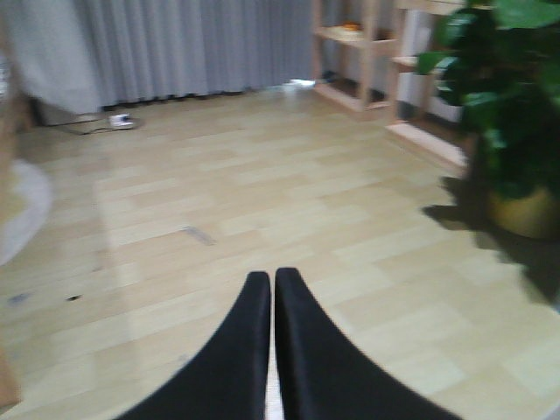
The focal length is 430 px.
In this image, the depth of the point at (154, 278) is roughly 4.8ft.
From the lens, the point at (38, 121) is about 9.5ft away.
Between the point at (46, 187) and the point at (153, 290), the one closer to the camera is the point at (153, 290).
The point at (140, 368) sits 3.9ft from the camera.
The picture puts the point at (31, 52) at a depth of 8.8ft.
